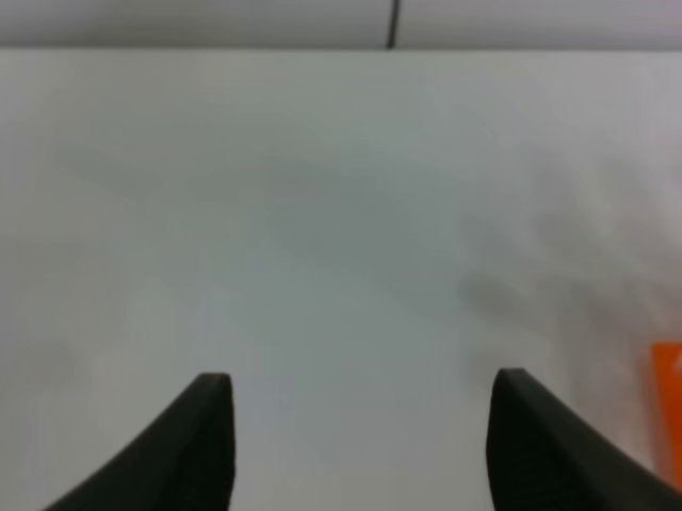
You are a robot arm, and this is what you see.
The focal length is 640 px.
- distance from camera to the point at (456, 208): 32 cm
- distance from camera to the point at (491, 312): 29 cm
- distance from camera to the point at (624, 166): 34 cm
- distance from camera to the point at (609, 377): 28 cm
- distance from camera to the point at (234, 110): 33 cm
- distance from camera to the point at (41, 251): 29 cm
